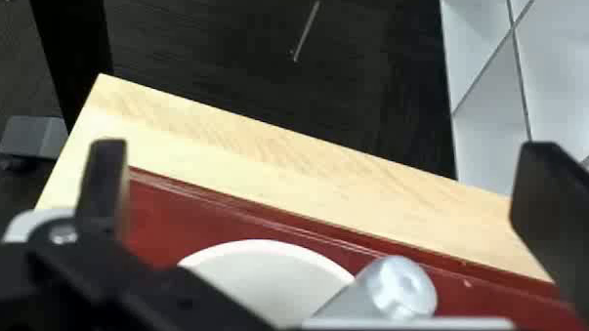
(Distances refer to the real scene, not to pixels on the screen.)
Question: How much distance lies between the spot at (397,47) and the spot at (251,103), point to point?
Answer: A string stretched from the spot at (397,47) to the spot at (251,103) would measure 338 mm.

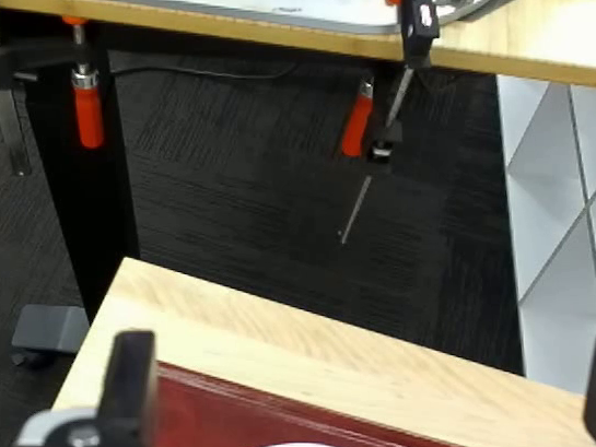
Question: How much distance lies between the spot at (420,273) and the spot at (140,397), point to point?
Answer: A string stretched from the spot at (420,273) to the spot at (140,397) would measure 1356 mm.

